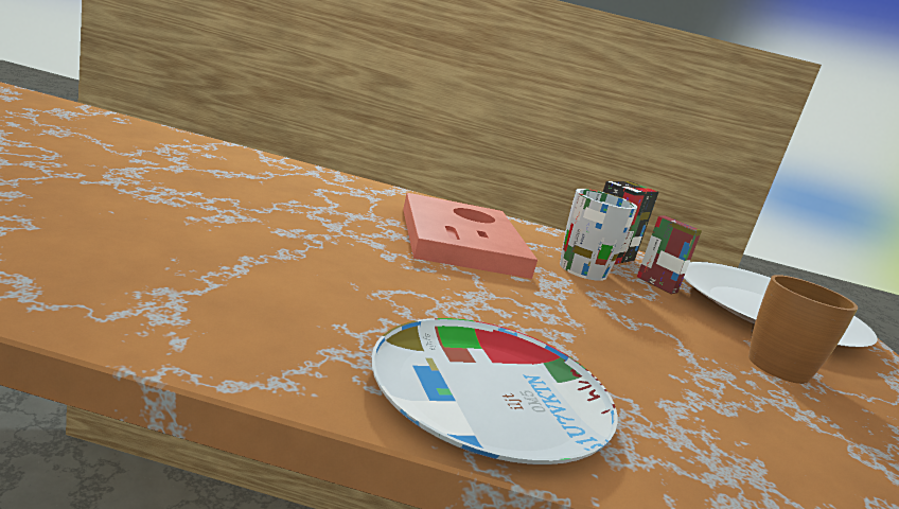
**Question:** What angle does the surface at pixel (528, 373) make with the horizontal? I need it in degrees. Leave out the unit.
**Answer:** 0

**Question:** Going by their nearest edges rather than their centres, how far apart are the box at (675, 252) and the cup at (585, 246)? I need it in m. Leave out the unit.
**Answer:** 0.036

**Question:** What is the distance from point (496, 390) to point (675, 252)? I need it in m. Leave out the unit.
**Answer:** 0.352

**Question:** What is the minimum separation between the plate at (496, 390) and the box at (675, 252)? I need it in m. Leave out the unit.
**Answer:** 0.274

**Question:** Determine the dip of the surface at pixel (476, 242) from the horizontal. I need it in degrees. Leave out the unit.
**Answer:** 2

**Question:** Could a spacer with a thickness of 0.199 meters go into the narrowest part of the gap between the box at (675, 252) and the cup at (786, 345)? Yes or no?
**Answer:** No

